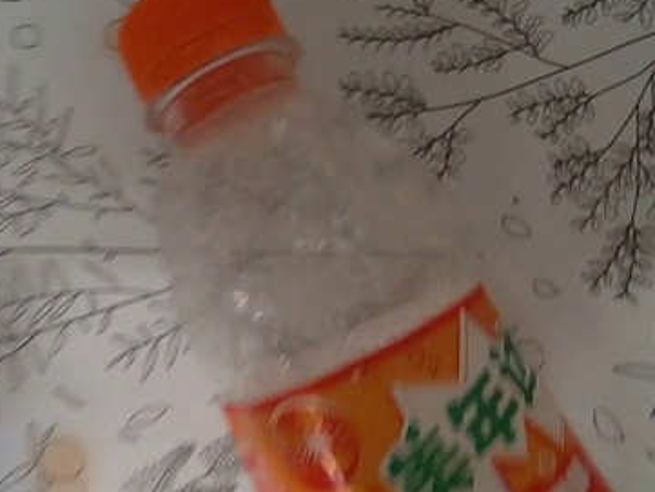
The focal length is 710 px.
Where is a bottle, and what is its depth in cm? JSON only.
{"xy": [423, 474], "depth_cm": 10.1}
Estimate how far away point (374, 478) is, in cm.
10.2
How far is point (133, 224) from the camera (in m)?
0.161
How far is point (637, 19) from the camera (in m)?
0.159
